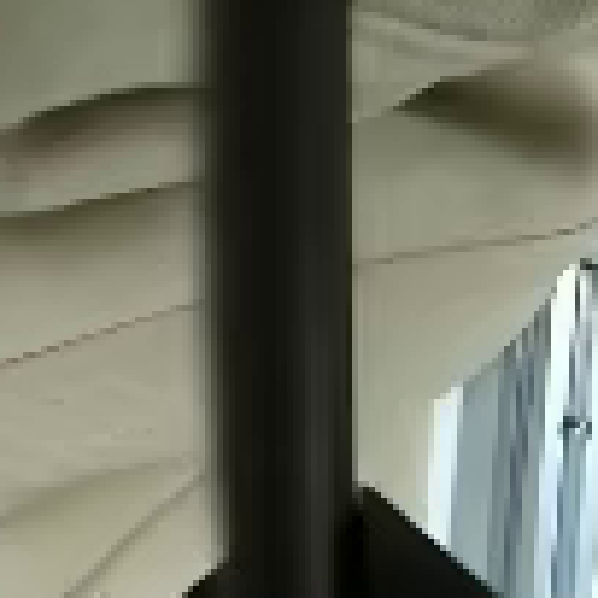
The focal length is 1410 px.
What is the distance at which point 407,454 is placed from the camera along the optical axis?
0.33 metres

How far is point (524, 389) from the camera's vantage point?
34.7cm

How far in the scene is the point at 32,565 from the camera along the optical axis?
260 mm

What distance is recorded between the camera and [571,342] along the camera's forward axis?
0.35 meters

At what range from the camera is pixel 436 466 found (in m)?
0.34

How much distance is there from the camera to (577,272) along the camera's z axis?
1.147 ft

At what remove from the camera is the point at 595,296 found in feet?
1.16
